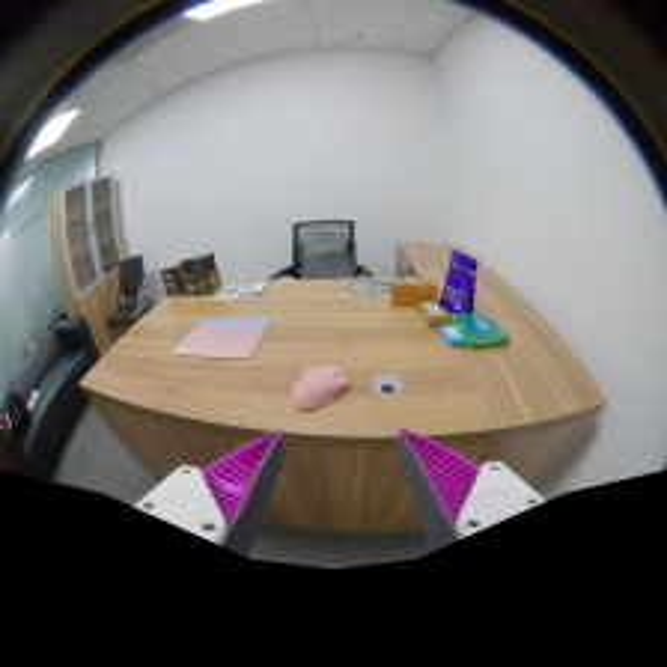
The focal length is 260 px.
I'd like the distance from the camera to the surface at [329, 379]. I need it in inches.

19.7

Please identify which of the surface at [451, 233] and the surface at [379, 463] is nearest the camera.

surface at [379, 463]

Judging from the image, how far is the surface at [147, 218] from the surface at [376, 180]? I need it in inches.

92.9

